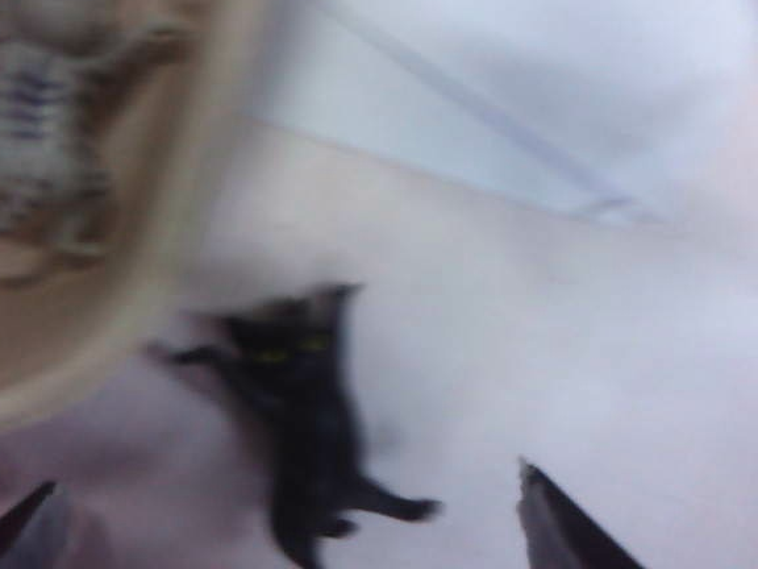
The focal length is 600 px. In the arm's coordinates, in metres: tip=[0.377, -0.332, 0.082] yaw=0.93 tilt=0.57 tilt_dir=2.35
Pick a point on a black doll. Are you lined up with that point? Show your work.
Black doll: pixel (298, 399)
Spot straight below the gripper: (289, 439)
Error right in the image: about 0.002 m
Error up in the image: about 0.009 m
Image right, in the arm's axes = (cos(yaw), sin(yaw)) = (cos(0.93), sin(0.93)) = (0.598, 0.802)
Image up, in the arm's axes = (-sin(yaw), cos(yaw)) = (-0.802, 0.598)
Move = error right * image right + error up * image up = 0.002 * (0.598, 0.802) + 0.009 * (-0.802, 0.598) = (-0.006, 0.007) m
Goal = tip + move = (0.377, -0.332) + (-0.006, 0.007) = (0.371, -0.325) m
Length of the move = sqrt((-0.006)^2 + 0.007^2) = 0.009 m
Lined up (within 0.02 m)? 0.009 < 0.02, so yes
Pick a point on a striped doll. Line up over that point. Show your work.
Striped doll: pixel (40, 133)
Spot straight below the gripper: (289, 439)
Error right in the image: about -0.049 m
Error up in the image: about 0.061 m
Image right, in the arm's axes = (cos(yaw), sin(yaw)) = (cos(0.93), sin(0.93)) = (0.598, 0.802)
Image up, in the arm's axes = (-sin(yaw), cos(yaw)) = (-0.802, 0.598)
Move = error right * image right + error up * image up = -0.049 * (0.598, 0.802) + 0.061 * (-0.802, 0.598) = (-0.078, -0.003) m
Goal = tip + move = (0.377, -0.332) + (-0.078, -0.003) = (0.299, -0.335) m
Length of the move = sqrt((-0.078)^2 + (-0.003)^2) = 0.078 m
Lined up before moving (within 0.02 m)? 0.078 >= 0.02, so no
